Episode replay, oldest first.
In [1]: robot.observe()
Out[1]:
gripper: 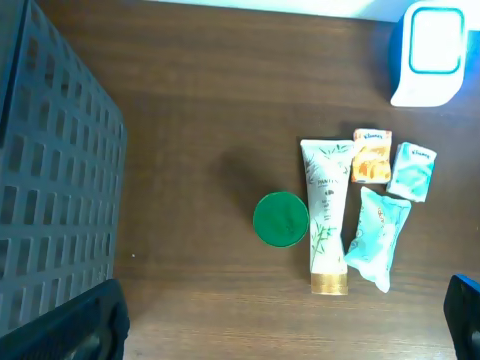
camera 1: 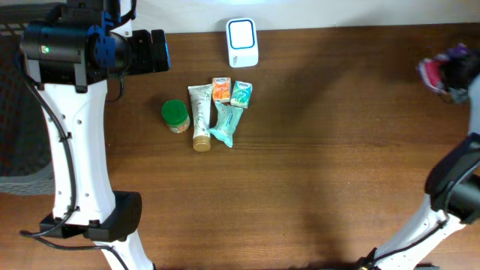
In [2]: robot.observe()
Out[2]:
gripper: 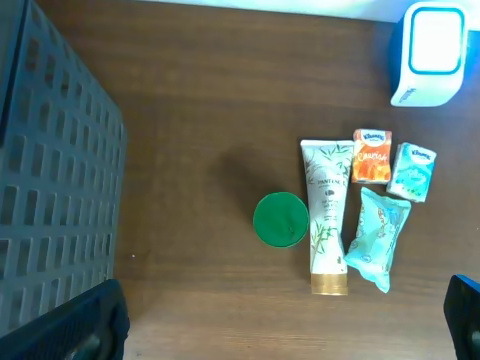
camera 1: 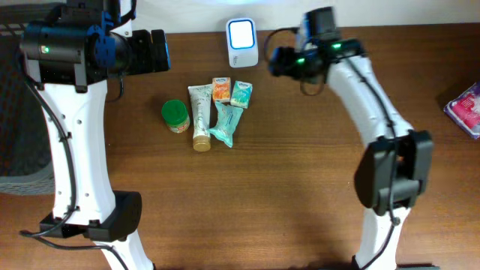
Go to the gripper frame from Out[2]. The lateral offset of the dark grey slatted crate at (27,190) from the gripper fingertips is 0.20 m left.
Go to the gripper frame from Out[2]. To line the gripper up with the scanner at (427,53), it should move 0.19 m right and 0.03 m up.
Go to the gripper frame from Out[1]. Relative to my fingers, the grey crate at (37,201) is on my left.
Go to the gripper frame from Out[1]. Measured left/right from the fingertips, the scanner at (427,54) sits 0.19 m right.
